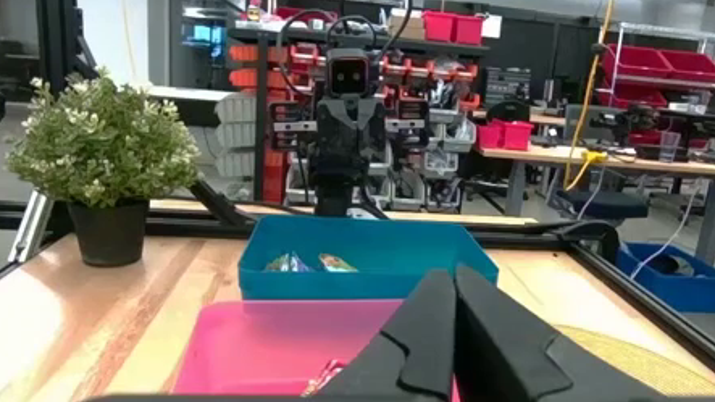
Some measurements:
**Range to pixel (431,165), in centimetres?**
Close to 227.9 cm.

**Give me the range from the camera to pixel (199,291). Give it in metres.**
It's 0.585 m away.

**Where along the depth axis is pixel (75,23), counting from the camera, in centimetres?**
67.3 cm or so.

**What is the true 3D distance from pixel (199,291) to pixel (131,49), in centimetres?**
Best guess: 478.5 cm.

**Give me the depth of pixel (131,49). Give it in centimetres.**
477.2 cm or so.

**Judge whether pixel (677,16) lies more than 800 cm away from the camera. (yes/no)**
no

